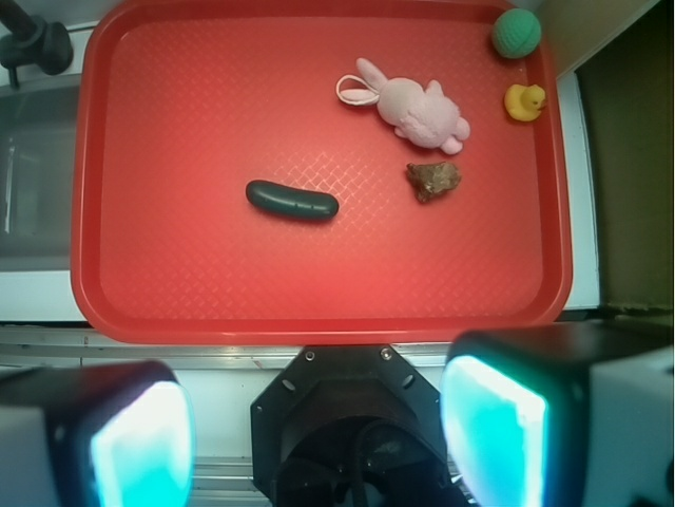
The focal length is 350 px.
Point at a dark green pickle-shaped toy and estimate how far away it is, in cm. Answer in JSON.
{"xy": [292, 201], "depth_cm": 27.1}
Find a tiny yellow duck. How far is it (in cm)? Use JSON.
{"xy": [523, 100], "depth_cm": 28.2}
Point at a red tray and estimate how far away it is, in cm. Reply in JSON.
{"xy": [157, 285], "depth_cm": 28.5}
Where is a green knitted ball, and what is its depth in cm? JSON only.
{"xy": [517, 32], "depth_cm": 27.4}
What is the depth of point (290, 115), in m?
0.295
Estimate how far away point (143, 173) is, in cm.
29.0
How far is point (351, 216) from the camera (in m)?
0.292
